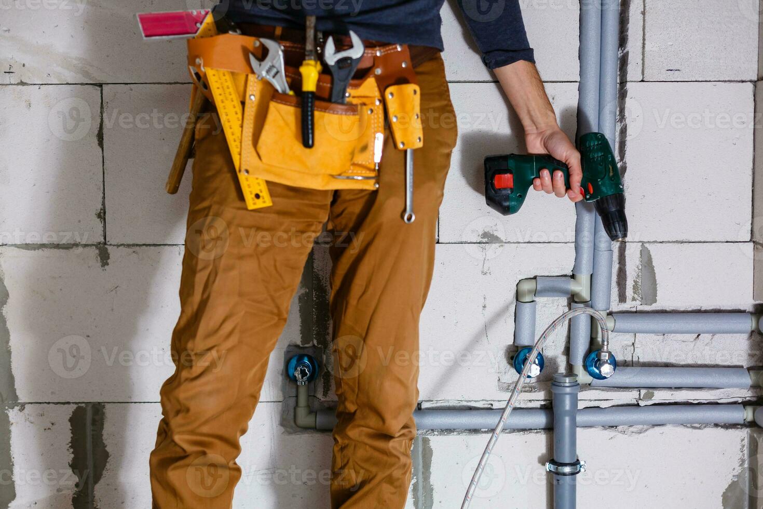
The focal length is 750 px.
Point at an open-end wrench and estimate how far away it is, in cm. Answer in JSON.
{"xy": [409, 188], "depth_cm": 115.8}
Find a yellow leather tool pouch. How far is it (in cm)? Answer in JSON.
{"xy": [332, 120], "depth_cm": 108.1}
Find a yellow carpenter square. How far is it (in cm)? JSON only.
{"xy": [233, 134], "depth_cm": 109.2}
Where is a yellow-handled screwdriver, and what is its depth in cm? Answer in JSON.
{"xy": [310, 83], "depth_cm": 104.4}
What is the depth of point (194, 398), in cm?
105.9
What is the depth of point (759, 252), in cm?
148.3
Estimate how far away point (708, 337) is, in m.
1.538
